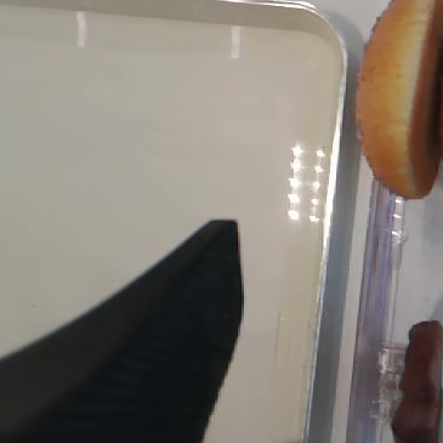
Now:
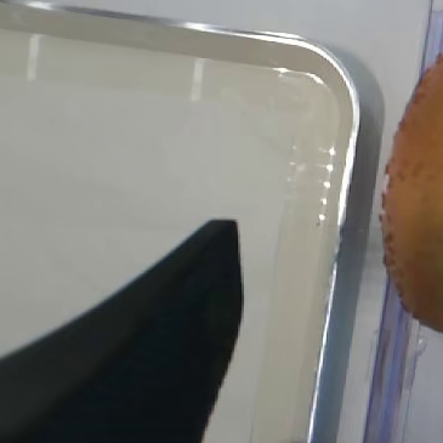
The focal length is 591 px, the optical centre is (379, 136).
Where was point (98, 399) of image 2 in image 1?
on the gripper
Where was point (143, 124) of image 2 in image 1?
[188, 79]
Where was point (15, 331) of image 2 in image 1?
[99, 241]
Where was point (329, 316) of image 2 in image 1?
[332, 212]
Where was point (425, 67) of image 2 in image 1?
hidden
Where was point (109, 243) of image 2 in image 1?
[167, 170]
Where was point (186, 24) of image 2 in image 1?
out of view
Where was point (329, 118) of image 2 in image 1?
[327, 67]
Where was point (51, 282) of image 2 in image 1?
[125, 201]
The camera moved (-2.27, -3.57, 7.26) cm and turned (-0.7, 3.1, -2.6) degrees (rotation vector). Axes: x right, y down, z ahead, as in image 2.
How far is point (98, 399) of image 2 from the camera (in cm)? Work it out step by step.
Same point in image 1: it moves with the camera, so can't triangulate
Depth by eye ~ 6.4 cm
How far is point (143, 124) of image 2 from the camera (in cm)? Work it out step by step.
Same point in image 1: (188, 79)
Lens distortion: small
Corrected for the turn = (188, 79) rotated by (0.7, -3.1, 2.6) degrees = (155, 61)
Shift in y = 61 - 124 = -63 px
Pixels from centre = 61 - 136 = -75 px
Depth = (focal length * move down - pixels from centre * move ahead) / shift = (591 * (-3.57) - (-75) * 7.26) / (-63) = (-2109.87 - (-544.5)) / (-63) = -1565.37 / (-63) = 24.8 cm
